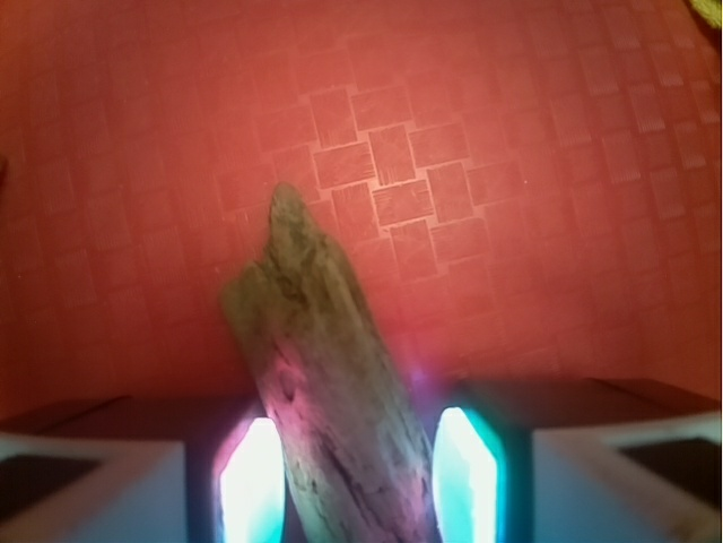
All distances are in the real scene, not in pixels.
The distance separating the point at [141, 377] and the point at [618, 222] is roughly 3.7 inches.
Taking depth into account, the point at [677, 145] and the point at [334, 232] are 2.6 inches apart.
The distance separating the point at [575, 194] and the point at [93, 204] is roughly 3.5 inches.
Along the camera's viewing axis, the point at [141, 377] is 2.6 inches out.
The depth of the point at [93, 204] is 2.6 inches.
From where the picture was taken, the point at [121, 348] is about 2.6 inches away.
